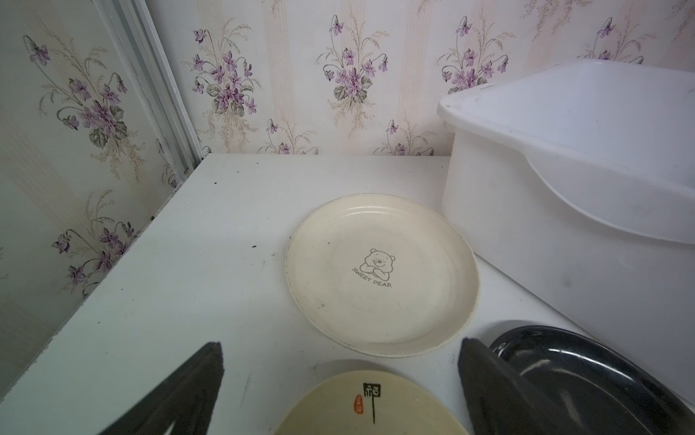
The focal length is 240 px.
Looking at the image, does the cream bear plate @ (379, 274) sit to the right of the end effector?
Yes.
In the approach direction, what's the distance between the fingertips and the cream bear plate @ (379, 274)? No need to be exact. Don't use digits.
Fifteen centimetres.
